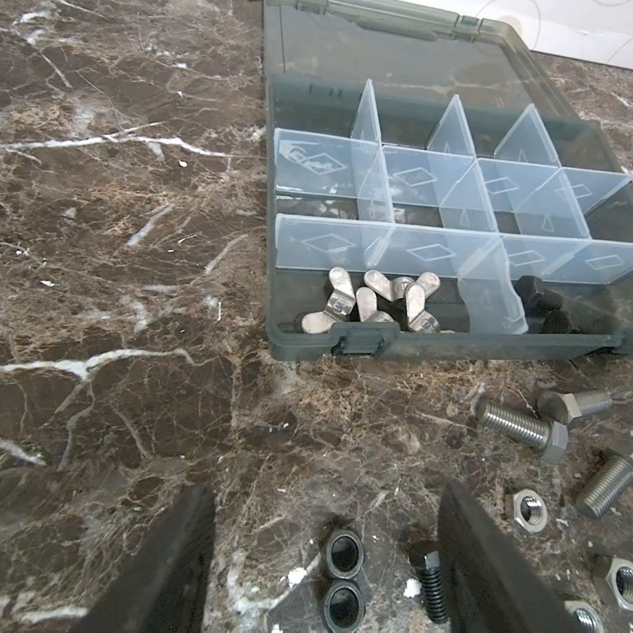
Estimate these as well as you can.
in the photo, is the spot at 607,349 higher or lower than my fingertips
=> In the photo, the spot at 607,349 appears higher than the fingertips.
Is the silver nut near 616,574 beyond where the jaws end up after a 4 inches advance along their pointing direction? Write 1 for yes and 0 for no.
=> 0
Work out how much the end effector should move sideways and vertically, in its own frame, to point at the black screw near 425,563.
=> To line the gripper up with the black screw near 425,563 in its own frame, it should move 5.2 centimetres to the right and 11.8 centimetres down.
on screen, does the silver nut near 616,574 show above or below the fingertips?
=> The silver nut near 616,574 appears below the fingertips in the photo.
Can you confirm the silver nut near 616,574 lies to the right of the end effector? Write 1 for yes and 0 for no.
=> 1
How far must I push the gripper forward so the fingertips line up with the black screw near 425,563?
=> 5.4 centimetres or so.
